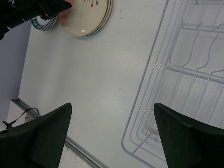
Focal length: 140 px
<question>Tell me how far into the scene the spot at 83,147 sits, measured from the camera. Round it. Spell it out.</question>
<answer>Fifty-two centimetres.</answer>
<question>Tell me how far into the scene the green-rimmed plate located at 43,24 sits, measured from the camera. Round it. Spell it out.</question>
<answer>Sixty-four centimetres.</answer>
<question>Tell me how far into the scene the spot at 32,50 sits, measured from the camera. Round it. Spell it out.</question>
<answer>Seventy-three centimetres.</answer>
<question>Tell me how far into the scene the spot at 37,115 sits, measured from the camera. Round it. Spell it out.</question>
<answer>Sixty-nine centimetres.</answer>
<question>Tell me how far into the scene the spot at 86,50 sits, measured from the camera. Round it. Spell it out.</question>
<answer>Fifty-two centimetres.</answer>
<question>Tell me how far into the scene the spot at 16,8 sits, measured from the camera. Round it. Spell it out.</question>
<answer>Forty-one centimetres.</answer>
